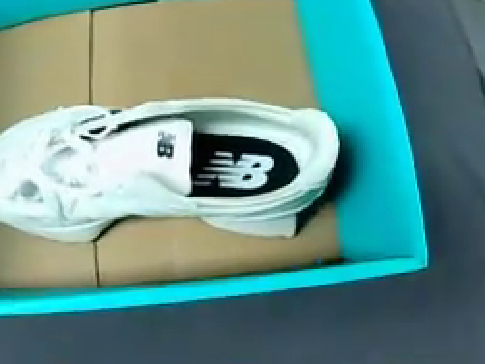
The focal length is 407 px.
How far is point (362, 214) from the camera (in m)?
0.29
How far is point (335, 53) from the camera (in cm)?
29.0
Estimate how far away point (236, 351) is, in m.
0.34
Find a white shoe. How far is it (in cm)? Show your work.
Pixel: (159, 175)
Edge pixels: (151, 102), (155, 218)
Size in pixels = √((155 − 151)² + (218 − 102)²) = 116 px
Physical size ≈ 7.5 cm
Distance = focal length × physical size / size in pixels = 407 × 7.5 / 116 = 26.3 cm
